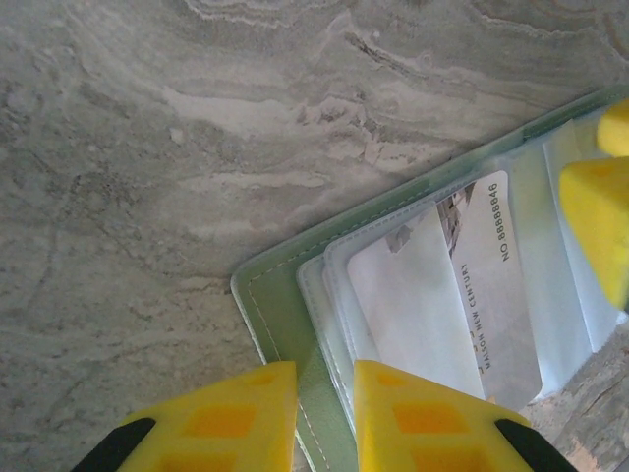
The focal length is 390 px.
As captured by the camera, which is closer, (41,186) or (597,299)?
(41,186)

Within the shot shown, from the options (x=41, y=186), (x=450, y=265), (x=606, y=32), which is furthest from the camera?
(x=606, y=32)

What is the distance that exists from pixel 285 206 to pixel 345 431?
0.064 m

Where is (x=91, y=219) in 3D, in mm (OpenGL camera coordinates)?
(-42, 3, -71)

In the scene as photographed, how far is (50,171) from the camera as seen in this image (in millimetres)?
66

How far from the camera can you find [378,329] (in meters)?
0.098

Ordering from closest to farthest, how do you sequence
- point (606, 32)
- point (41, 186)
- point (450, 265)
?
point (41, 186) < point (450, 265) < point (606, 32)

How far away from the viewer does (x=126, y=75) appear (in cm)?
6.9

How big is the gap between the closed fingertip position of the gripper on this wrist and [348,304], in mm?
19

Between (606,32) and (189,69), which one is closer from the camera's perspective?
(189,69)

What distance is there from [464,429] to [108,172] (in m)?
0.076

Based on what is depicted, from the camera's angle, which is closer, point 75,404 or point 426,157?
point 75,404

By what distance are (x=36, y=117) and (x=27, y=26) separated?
0.014m

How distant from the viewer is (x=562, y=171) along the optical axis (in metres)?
0.115

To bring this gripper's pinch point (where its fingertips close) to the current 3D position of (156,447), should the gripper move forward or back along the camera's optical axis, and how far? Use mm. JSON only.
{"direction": "back", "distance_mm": 37}

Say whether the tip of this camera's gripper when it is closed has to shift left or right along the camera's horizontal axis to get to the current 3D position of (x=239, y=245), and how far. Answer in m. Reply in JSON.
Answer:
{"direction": "left", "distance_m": 0.019}

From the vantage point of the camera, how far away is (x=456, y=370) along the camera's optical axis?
11.2cm

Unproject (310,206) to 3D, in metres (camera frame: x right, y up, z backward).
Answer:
(-0.002, 0.007, -0.092)

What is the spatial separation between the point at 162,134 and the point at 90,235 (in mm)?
23

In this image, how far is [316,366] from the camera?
9.7cm

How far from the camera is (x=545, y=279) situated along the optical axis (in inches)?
5.20

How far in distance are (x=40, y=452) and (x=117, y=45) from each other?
78mm

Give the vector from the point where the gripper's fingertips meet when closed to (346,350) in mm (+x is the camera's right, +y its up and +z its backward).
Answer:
(6, 6, -5)

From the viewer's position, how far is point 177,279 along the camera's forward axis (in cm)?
8.0

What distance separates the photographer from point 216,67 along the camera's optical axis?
7.6 centimetres

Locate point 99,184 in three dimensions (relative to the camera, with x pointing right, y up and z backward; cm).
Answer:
(-4.0, 1.0, -7.0)

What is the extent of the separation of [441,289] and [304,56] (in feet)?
0.222
